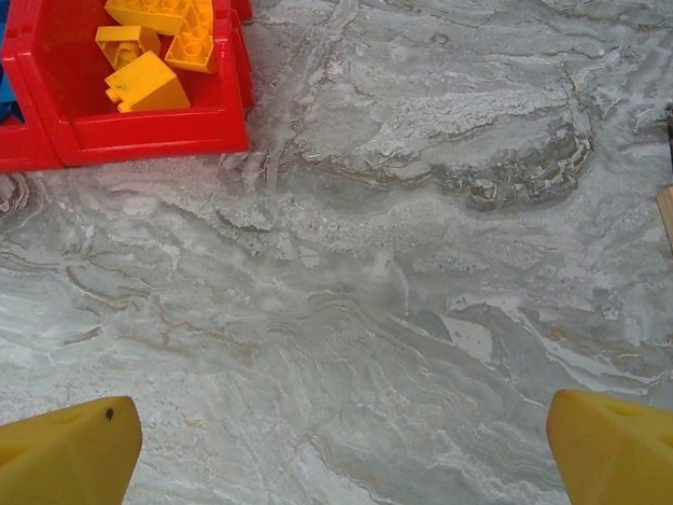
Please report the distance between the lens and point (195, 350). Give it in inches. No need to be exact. 10 inches from the camera.
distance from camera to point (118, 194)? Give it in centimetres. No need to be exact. I'd estimate 29 centimetres.
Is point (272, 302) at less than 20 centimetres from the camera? No
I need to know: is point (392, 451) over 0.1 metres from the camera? Yes
